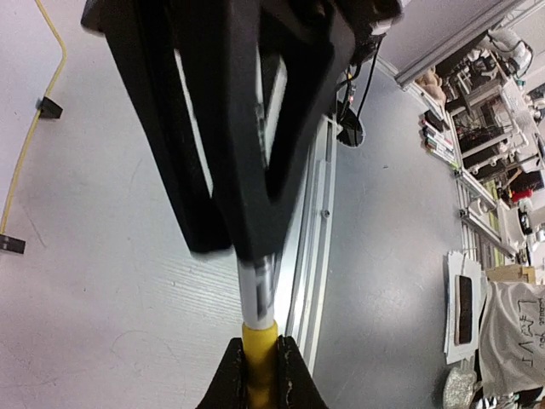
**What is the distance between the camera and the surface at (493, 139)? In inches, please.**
75.7

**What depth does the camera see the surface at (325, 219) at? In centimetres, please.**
38.8

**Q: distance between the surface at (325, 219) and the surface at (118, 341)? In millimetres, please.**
295

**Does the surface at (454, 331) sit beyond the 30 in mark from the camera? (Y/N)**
N

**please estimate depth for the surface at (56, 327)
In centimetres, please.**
21.3

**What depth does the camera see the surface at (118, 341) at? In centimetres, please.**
23.9

